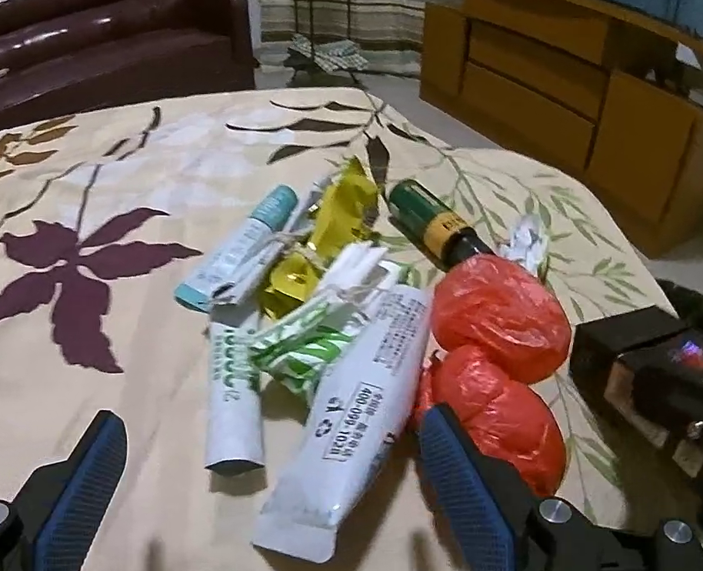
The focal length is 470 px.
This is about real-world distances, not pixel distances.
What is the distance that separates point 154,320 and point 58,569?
14.7 cm

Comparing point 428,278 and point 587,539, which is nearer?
point 587,539

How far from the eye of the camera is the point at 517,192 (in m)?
0.300

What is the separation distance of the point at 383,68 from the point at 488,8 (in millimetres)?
919

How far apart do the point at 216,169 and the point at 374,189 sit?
4.90 inches

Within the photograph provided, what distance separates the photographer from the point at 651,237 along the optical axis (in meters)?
1.283

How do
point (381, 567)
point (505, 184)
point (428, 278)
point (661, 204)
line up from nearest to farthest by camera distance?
point (381, 567)
point (428, 278)
point (505, 184)
point (661, 204)

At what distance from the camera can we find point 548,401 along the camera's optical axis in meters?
0.179

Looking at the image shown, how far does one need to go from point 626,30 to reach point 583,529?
157.6 centimetres

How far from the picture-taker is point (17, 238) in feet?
0.767

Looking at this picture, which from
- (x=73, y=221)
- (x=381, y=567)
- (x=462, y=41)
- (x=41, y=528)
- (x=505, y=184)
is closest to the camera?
(x=41, y=528)

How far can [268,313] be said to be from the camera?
0.668 ft

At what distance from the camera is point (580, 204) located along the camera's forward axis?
0.972 ft

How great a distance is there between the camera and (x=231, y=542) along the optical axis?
0.421ft

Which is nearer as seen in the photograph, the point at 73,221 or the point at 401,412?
the point at 401,412

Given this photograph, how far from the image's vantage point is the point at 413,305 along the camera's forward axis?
0.170 meters

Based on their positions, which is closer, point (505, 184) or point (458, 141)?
point (505, 184)

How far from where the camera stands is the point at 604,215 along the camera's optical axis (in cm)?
29.6

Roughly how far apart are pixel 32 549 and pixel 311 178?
267mm

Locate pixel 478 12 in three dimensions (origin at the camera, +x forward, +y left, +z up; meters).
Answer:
(1.579, -0.532, 1.048)

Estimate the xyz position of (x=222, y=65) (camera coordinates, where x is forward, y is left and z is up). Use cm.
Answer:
(186.0, 53.3, 97.1)

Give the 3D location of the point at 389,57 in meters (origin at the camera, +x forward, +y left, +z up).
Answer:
(2.334, -0.241, 1.218)

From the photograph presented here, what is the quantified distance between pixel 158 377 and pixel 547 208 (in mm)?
247
